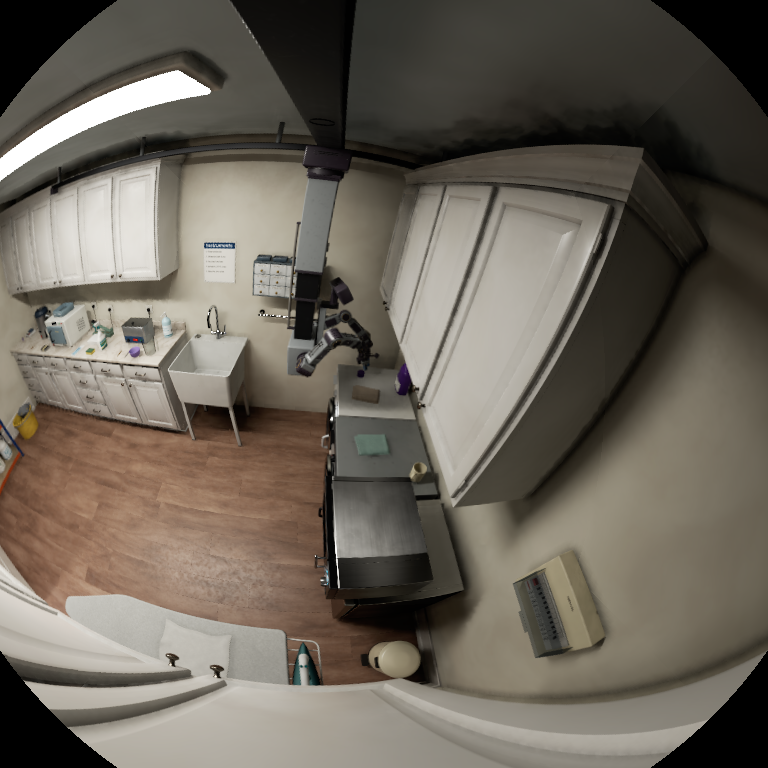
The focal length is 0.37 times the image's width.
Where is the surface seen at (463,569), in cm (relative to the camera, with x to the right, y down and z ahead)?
(40.1, 93.7, 117.1)

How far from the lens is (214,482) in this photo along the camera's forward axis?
6.640ft

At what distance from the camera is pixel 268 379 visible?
2652mm

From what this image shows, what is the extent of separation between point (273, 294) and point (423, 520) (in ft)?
6.080

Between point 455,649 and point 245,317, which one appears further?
point 245,317

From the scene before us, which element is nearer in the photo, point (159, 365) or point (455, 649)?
point (455, 649)

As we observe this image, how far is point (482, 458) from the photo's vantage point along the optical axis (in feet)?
2.210

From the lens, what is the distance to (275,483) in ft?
7.234

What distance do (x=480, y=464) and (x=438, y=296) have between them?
63.2 centimetres

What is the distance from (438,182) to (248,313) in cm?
184.4

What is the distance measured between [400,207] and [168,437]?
9.546 ft

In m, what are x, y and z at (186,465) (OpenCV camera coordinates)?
(-1.792, 0.740, 2.047)

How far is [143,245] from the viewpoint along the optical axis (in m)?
1.336

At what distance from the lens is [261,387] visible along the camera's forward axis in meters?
2.699

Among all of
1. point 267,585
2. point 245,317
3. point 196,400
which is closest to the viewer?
point 267,585

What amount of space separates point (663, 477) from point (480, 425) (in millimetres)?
515

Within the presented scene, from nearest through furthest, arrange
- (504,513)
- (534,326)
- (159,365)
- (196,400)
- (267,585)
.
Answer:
(534,326)
(504,513)
(267,585)
(159,365)
(196,400)

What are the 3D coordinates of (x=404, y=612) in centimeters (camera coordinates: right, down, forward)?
(14.1, 156.9, 148.7)

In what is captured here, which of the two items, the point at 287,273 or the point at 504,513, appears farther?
the point at 287,273

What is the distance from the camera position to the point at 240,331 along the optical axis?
228.3 cm

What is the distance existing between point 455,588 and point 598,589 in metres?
0.765

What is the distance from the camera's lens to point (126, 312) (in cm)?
188.3

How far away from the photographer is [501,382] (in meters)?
0.624
